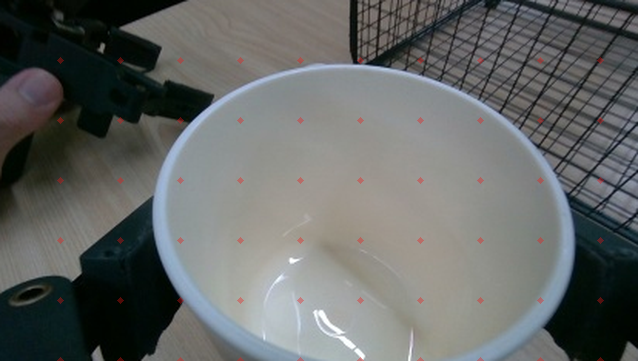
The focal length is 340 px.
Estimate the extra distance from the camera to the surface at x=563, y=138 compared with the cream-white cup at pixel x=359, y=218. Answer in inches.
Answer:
4 in
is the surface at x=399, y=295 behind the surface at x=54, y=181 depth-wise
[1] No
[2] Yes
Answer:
1
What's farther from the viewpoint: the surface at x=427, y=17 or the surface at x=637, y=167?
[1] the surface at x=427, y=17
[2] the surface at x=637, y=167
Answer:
1
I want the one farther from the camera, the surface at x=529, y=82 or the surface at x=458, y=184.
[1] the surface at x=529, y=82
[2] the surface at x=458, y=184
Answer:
1
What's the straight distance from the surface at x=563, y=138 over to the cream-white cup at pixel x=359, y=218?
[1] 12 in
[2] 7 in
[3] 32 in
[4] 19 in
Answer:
2
